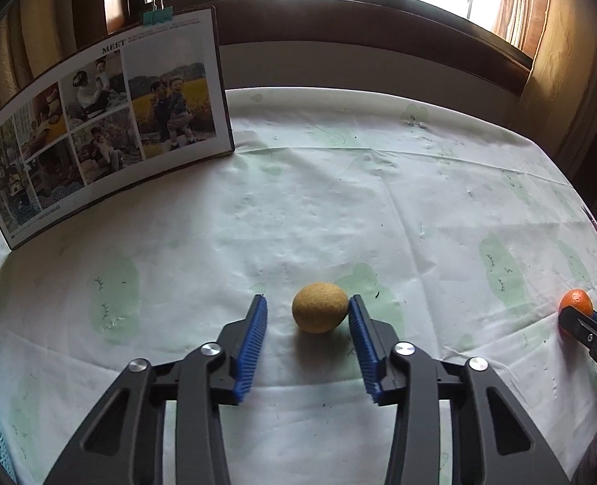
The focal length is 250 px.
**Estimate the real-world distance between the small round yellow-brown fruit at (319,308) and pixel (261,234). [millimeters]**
around 68 mm

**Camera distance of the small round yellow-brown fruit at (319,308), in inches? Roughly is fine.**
around 4 in

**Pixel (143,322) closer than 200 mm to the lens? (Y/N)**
Y

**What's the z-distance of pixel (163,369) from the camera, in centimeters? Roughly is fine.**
around 7 cm

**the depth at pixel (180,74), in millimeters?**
around 156 mm

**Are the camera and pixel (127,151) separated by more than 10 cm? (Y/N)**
Y

